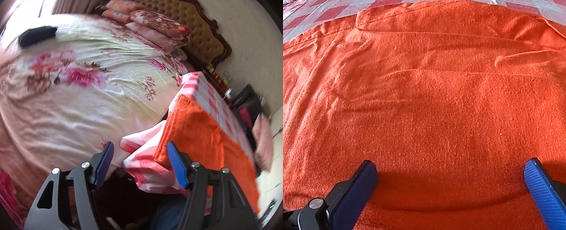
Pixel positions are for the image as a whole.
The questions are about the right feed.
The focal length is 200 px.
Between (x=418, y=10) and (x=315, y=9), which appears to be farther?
(x=315, y=9)

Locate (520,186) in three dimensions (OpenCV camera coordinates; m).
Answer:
(0.055, 0.043, 0.100)

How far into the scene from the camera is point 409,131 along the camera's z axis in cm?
13.2

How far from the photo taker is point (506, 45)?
170 millimetres

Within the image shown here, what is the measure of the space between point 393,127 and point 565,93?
0.430 ft

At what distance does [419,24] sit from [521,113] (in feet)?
0.464

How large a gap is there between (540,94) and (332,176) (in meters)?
0.158

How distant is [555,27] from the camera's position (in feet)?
0.549

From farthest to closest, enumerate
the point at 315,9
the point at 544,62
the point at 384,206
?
1. the point at 315,9
2. the point at 544,62
3. the point at 384,206

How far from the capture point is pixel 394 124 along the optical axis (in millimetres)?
137

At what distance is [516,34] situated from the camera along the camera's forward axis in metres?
0.177

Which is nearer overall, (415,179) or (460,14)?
(415,179)

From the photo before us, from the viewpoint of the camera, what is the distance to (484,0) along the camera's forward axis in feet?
0.893

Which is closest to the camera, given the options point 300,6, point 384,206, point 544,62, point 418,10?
point 384,206

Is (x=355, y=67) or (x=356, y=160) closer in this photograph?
(x=356, y=160)

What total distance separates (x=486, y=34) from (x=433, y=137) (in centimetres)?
12.4

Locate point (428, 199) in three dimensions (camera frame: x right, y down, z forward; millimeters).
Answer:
(1, 48, 104)

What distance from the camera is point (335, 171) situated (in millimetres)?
120

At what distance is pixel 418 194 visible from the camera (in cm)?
10.7

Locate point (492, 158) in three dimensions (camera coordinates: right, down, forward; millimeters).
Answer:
(41, 27, 113)

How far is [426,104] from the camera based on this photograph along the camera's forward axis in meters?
0.143

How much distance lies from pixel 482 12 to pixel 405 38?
8.8 centimetres

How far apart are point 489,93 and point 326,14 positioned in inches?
13.81
